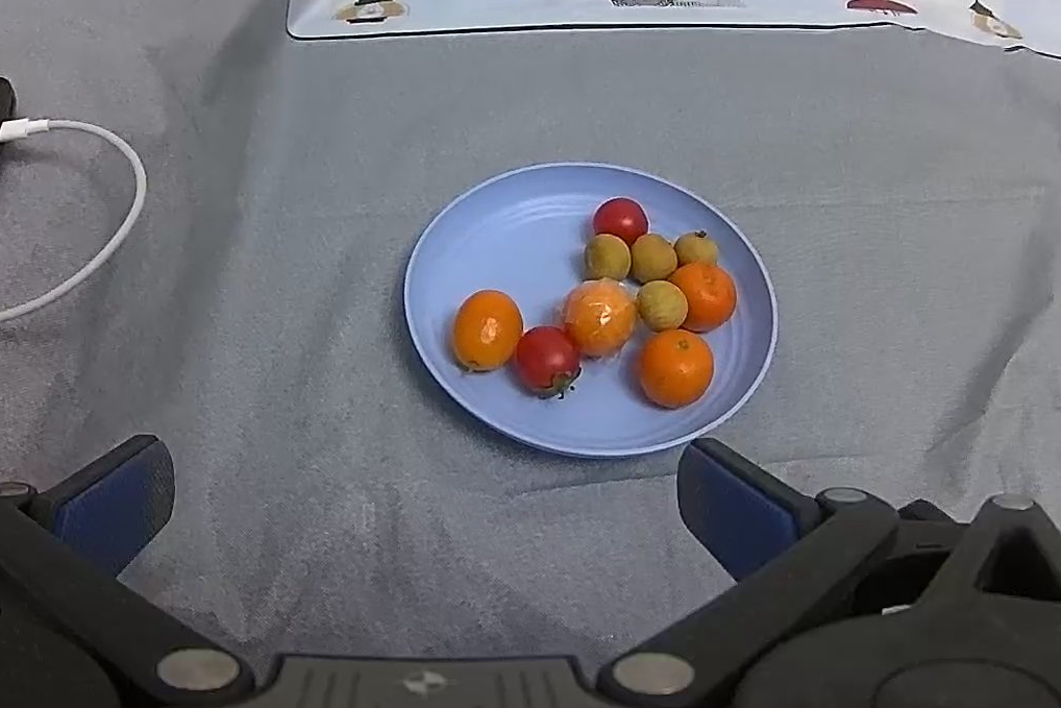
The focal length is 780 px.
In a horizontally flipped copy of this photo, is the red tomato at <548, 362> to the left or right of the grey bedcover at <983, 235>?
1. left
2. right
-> 2
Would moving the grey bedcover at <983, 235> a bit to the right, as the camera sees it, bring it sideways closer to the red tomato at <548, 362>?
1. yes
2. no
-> 2
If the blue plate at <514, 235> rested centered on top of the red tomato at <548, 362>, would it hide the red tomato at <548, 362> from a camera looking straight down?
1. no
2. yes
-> 2
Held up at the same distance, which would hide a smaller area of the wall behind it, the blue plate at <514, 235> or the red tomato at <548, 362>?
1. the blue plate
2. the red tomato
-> 2
